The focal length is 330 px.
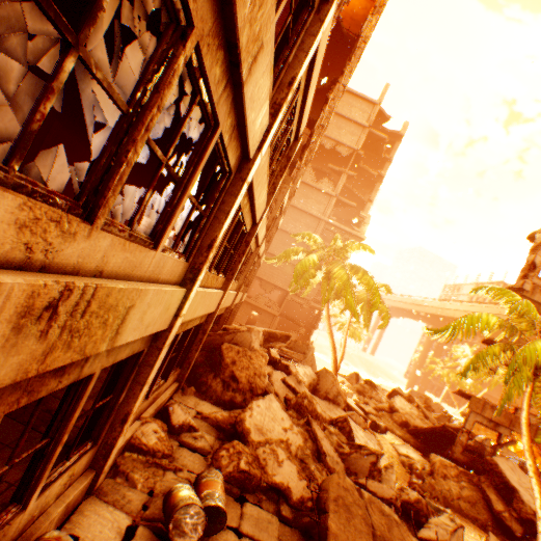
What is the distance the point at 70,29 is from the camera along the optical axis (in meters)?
1.53

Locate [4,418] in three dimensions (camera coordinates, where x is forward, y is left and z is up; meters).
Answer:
(5.15, 4.18, -2.34)

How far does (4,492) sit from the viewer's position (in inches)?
156

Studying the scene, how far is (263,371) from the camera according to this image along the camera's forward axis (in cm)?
1145

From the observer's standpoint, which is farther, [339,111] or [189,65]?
[339,111]

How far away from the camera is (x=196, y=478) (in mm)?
6052

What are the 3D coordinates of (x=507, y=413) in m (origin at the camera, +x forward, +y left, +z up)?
(15.60, -11.06, -6.72)

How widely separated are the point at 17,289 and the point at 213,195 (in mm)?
3673

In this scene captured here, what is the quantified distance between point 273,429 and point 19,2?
956cm

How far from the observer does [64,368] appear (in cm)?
279

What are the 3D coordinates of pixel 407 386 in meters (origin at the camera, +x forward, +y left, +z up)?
(73.31, -30.15, -25.71)

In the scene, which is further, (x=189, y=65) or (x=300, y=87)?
(x=300, y=87)

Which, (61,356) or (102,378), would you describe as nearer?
(61,356)

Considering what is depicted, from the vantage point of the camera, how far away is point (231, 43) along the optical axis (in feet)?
9.61

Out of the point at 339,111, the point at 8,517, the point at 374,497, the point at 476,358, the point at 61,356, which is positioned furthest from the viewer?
the point at 339,111

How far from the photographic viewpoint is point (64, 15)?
4.29 metres

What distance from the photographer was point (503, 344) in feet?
38.3

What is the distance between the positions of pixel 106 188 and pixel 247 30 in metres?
1.93

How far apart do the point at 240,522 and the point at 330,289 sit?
58.3ft

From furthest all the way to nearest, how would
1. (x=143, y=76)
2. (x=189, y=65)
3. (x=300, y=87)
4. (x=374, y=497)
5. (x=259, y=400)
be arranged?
(x=259, y=400), (x=300, y=87), (x=374, y=497), (x=189, y=65), (x=143, y=76)

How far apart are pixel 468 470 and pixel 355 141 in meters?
35.2

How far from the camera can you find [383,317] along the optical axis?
29.7 metres

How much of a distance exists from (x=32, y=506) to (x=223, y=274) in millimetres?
7006
